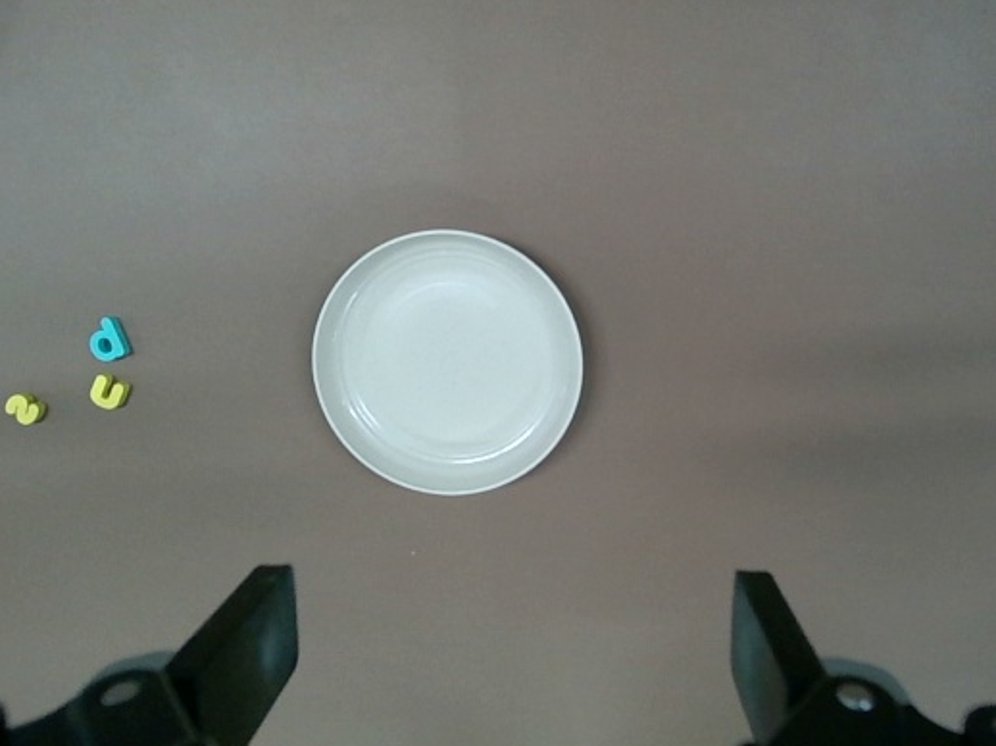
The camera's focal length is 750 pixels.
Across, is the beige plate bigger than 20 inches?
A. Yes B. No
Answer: B.
